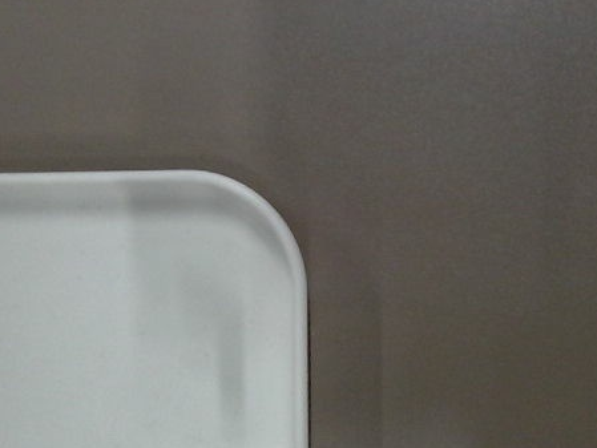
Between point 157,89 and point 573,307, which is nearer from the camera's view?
point 573,307

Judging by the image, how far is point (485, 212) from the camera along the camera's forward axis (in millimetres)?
171

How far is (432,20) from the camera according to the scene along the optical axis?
0.174 m

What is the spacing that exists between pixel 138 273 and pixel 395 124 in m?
0.090

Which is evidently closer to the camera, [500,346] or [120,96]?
[500,346]

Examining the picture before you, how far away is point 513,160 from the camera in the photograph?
0.555 ft

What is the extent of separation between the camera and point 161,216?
0.191 m

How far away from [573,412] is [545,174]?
0.219 feet

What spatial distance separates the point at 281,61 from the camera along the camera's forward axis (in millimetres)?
186

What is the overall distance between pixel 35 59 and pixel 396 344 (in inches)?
5.77

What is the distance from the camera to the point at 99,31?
7.88 inches

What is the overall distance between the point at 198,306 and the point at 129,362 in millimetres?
29

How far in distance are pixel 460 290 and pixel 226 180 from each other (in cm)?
7.5

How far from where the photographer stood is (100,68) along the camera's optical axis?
200 mm

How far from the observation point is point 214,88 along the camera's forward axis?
0.191 meters

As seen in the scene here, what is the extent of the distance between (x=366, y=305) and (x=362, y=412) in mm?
32

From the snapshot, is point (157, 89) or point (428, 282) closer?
point (428, 282)

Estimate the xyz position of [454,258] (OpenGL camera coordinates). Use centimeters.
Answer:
(4.5, -1.0, -17.3)

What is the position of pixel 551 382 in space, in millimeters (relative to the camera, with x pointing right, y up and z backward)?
(71, -44, -167)

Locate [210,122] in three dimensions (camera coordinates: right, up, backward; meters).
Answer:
(-0.027, 0.031, -0.191)

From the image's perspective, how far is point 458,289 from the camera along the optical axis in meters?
0.173
